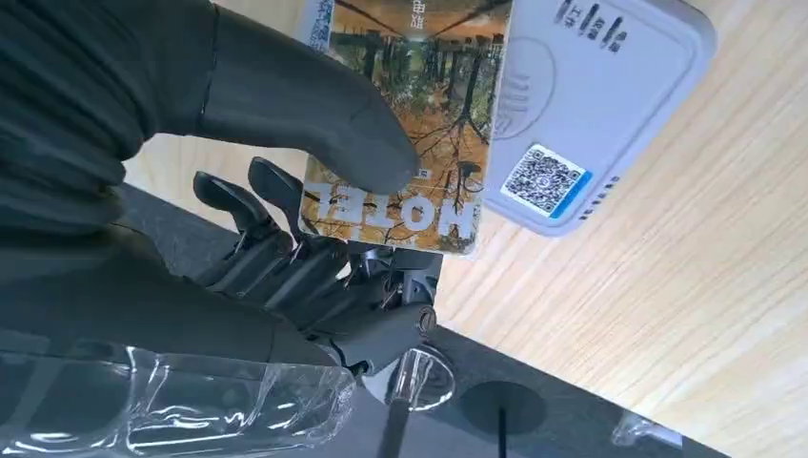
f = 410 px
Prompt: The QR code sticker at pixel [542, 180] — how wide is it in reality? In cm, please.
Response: 2.5 centimeters

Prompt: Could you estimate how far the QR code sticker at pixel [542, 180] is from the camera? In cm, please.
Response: 15.2 centimeters

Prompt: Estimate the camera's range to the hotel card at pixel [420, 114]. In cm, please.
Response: 12.6 centimeters

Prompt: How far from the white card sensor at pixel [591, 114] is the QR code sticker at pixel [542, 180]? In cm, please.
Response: 2.8 centimeters

